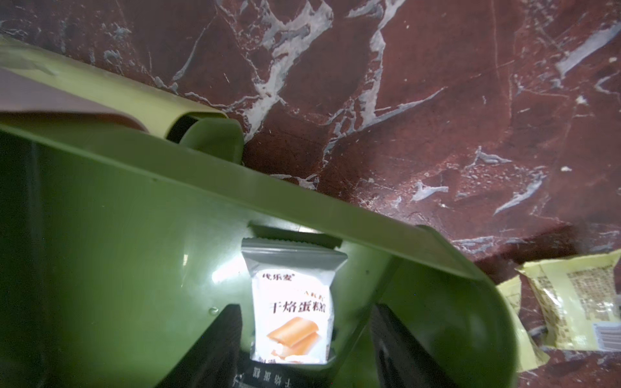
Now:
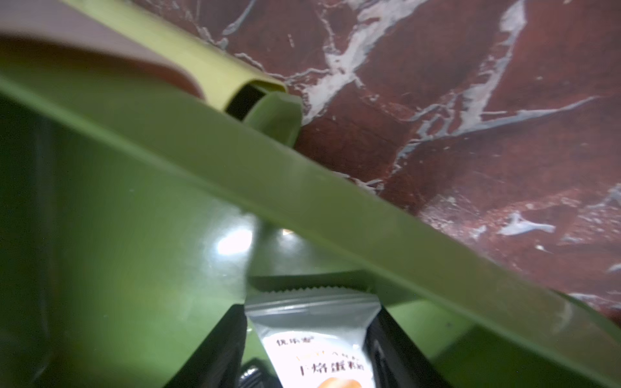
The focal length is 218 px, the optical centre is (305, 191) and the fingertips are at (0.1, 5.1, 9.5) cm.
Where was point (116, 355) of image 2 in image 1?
[106, 362]
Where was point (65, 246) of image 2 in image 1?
[53, 265]
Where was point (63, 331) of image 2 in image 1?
[57, 349]
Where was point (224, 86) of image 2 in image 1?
[164, 120]
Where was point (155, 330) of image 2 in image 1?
[145, 325]
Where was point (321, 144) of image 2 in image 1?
[265, 153]
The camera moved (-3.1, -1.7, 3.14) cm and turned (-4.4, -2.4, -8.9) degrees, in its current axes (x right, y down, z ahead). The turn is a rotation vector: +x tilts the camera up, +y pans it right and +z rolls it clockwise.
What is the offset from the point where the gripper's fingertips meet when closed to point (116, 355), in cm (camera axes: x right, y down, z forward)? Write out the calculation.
In image 1: (106, 362)
Lens distortion: small
Corrected for the turn = (106, 362) rotated by (4.4, 2.4, 8.9) degrees = (111, 302)
Parallax in y = 302 - 355 = -53 px
Pixels from centre = 302 - 191 = 111 px
Depth = (focal length * move down - pixels from centre * move ahead) / parallax = (218 * (-1.7) - 111 * 3.14) / (-53) = (-370.6 - 348.54) / (-53) = -719.14 / (-53) = 13.6 cm
Right of the camera ≈ -11.8 cm
Down from the camera ≈ 9.6 cm
From the fingertips = (right, down, depth) - fingertips = (-11.8, 9.6, 13.6) - (0.1, 5.1, 9.5) = (-11.9, 4.5, 4.1) cm
If I closed now, would that point be between the fingertips? no
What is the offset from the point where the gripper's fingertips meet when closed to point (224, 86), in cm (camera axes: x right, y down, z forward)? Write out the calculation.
In image 1: (164, 120)
Lens distortion: small
Corrected for the turn = (164, 120) rotated by (4.4, 2.4, 8.9) degrees = (186, 82)
Parallax in x = 186 - 224 = -38 px
Pixels from centre = 186 - 305 = -119 px
Depth = (focal length * move right - pixels from centre * move ahead) / parallax = (218 * (-3.1) - (-119) * 3.14) / (-38) = (-675.8 - (-373.66)) / (-38) = -302.14 / (-38) = 8.0 cm
Right of the camera ≈ -2.9 cm
Down from the camera ≈ -3.5 cm
From the fingertips = (right, down, depth) - fingertips = (-2.9, -3.5, 8.0) - (0.1, 5.1, 9.5) = (-3.0, -8.6, -1.5) cm
If I closed now, would that point be between the fingertips? no
